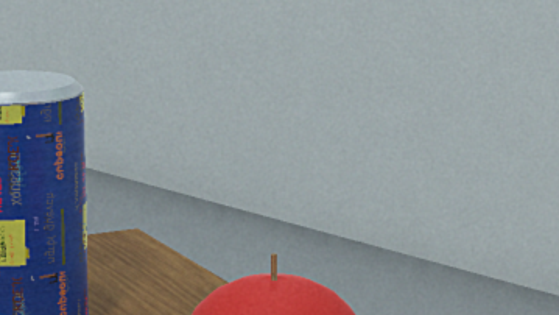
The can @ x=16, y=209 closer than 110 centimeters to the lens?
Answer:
Yes.
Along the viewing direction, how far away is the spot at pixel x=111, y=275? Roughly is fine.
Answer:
Roughly 91 centimeters.
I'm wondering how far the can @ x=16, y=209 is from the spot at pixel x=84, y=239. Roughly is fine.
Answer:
Roughly 5 centimeters.
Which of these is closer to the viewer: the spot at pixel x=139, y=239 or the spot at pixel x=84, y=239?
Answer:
The spot at pixel x=84, y=239.
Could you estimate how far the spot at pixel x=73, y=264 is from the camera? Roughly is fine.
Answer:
Roughly 79 centimeters.
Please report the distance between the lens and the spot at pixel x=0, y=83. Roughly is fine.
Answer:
Roughly 78 centimeters.
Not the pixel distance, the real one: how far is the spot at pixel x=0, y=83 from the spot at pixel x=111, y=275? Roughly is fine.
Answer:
Roughly 16 centimeters.
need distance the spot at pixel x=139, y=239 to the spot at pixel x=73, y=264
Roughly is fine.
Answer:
Roughly 19 centimeters.
